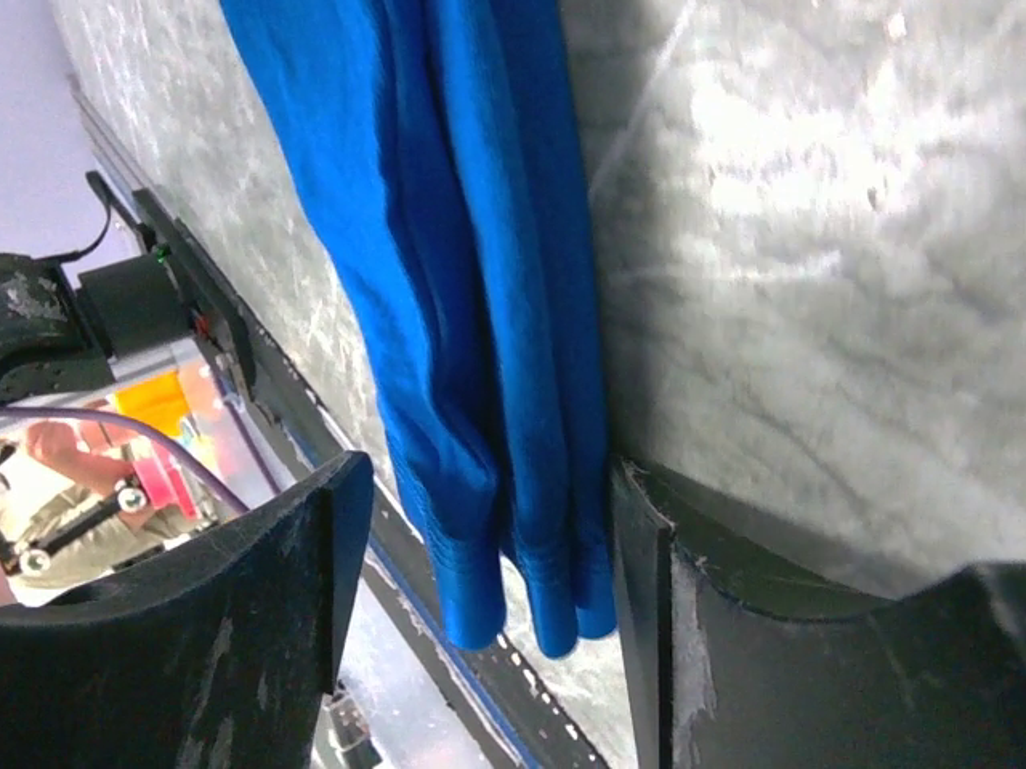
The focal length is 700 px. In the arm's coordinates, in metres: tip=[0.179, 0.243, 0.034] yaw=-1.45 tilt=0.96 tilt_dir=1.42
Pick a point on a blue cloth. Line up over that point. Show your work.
Blue cloth: pixel (411, 87)
Spot straight below the gripper: (489, 468)
Gap right in the picture ≈ -0.017 m
Gap up in the picture ≈ 0.075 m
Picture right, in the arm's axes = (cos(yaw), sin(yaw)) = (cos(-1.45), sin(-1.45)) = (0.121, -0.993)
Picture up, in the arm's axes = (-sin(yaw), cos(yaw)) = (0.993, 0.121)
Move = gap right × picture right + gap up × picture up = -0.017 × (0.121, -0.993) + 0.075 × (0.993, 0.121) = (0.072, 0.026) m
New position = tip + move = (0.179, 0.243) + (0.072, 0.026) = (0.251, 0.269) m
Length of the move = √(0.072² + 0.026²) = 0.077 m
Already lined up (within 0.02 m)? 0.077 ≥ 0.02, so no
